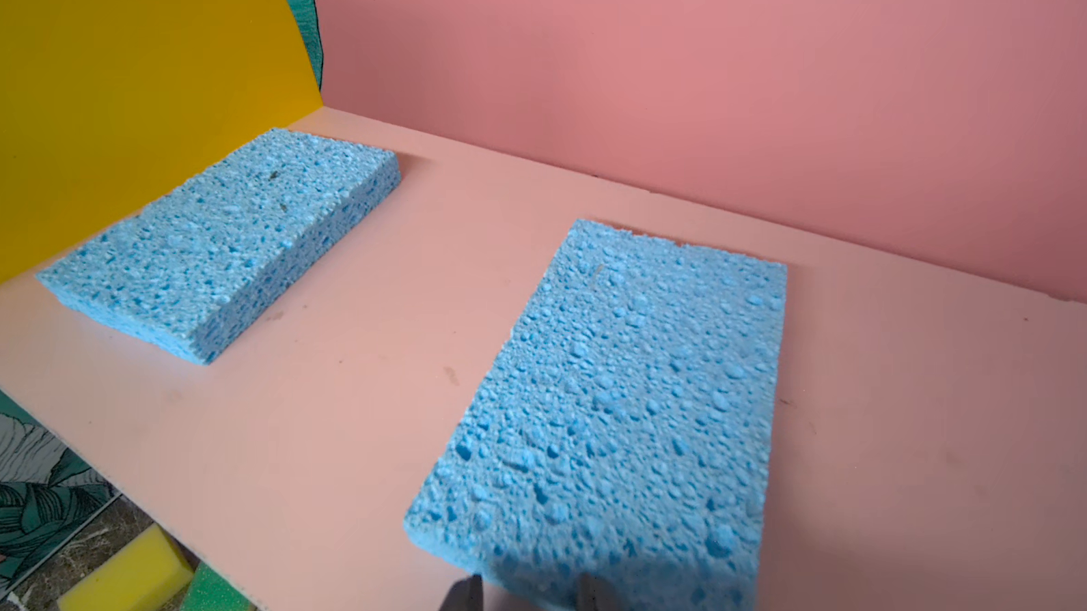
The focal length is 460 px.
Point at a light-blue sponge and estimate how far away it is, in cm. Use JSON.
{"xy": [601, 470], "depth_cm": 10.7}
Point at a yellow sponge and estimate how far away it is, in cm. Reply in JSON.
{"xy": [109, 603], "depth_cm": 46.4}
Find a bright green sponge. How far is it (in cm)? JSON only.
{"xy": [214, 601], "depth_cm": 47.6}
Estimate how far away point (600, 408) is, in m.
0.12
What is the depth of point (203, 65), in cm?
22.2
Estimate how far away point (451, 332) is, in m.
0.16
